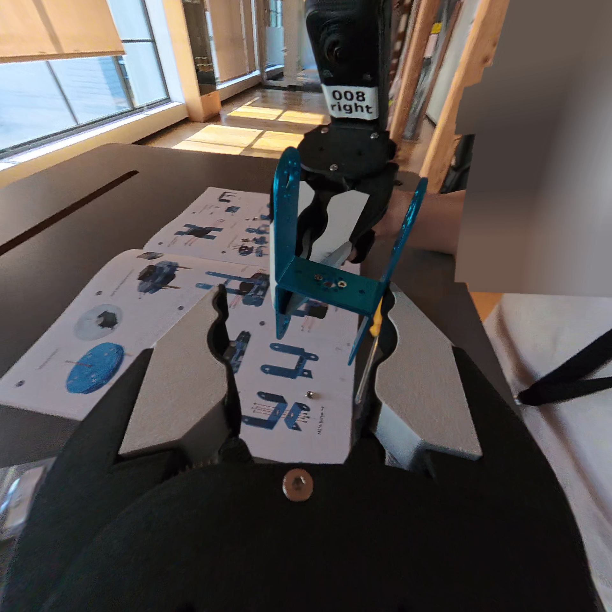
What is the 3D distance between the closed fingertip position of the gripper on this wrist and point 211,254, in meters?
0.229

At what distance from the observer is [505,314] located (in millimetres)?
286

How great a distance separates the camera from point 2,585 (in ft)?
0.444

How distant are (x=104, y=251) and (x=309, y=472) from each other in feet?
1.306

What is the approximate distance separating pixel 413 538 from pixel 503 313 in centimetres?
32.1

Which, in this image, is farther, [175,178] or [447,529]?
[175,178]

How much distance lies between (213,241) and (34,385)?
9.20 inches

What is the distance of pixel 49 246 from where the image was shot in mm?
336

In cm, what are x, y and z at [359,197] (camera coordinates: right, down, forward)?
(3.8, -7.7, 18.2)

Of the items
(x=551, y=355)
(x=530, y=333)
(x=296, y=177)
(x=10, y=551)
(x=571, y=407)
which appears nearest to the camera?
(x=296, y=177)

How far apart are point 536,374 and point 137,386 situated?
31.4cm

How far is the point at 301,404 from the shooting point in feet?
0.685

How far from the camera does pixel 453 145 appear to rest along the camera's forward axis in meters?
2.091

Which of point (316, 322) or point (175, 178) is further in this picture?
point (175, 178)

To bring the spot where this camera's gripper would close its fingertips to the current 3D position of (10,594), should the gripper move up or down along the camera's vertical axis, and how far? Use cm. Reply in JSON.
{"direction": "down", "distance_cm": 6.1}

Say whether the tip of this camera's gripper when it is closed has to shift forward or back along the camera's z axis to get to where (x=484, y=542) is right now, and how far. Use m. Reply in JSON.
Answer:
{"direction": "back", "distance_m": 0.110}

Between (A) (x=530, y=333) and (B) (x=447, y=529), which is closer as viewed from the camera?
(B) (x=447, y=529)

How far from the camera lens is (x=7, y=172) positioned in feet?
8.388

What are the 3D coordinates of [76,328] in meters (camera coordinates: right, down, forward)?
(-0.221, 0.021, 0.247)

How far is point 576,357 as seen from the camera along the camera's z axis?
20.7cm

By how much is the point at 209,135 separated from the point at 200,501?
18.428 feet

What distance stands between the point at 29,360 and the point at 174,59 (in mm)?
6645

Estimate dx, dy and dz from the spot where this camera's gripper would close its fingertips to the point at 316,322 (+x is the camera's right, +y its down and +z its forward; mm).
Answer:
(12, 32, 111)

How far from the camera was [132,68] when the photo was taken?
4.168m

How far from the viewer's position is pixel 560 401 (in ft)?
0.705

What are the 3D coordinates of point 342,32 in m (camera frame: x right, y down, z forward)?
(0.020, -0.147, 0.138)

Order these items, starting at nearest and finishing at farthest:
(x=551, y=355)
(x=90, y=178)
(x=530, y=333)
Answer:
1. (x=551, y=355)
2. (x=530, y=333)
3. (x=90, y=178)
